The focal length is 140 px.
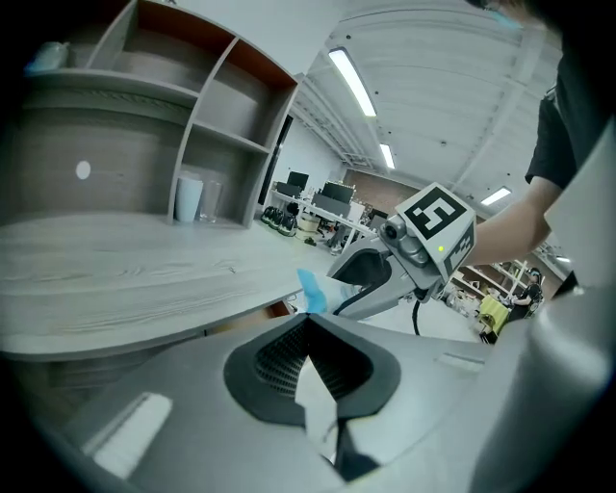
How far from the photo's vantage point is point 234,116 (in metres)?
0.373

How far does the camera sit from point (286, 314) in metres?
0.342

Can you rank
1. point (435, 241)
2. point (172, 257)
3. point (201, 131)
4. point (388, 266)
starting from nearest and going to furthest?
point (435, 241)
point (388, 266)
point (172, 257)
point (201, 131)

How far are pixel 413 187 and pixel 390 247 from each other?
5.044m

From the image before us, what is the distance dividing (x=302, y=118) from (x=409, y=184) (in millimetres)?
3611

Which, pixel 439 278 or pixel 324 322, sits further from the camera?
pixel 439 278

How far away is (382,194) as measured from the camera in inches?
166.24

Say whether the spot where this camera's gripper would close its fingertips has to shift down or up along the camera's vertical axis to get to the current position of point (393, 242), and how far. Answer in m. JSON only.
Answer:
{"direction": "up", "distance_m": 0.055}

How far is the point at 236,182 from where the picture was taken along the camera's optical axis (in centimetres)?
51.2

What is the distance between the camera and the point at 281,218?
3.071 metres

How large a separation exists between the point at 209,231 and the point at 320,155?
4.700 metres

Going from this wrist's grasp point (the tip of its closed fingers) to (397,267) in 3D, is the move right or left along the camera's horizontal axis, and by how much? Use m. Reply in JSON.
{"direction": "right", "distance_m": 0.099}

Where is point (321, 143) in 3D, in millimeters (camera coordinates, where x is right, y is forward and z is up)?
(461, 3982, 3074)

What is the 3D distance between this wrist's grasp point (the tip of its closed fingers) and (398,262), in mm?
118

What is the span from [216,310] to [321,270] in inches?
77.84

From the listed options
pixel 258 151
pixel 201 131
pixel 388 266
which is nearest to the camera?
pixel 388 266

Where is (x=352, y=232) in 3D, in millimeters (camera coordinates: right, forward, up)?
(754, 2335, 177)

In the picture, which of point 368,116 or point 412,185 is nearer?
point 368,116

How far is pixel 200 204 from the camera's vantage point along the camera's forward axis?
405 mm

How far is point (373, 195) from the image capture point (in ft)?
14.351

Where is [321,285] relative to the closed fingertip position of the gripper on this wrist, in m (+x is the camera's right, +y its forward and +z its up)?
(0.009, 0.050, 0.006)

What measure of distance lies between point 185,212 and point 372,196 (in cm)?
496.3

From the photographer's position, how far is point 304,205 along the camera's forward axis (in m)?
2.855

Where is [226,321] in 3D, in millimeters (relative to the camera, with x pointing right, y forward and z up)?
(-110, 171, -107)

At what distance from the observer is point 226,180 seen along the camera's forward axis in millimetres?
481

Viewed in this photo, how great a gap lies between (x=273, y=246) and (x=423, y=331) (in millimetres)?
2125

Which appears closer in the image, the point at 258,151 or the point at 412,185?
the point at 258,151
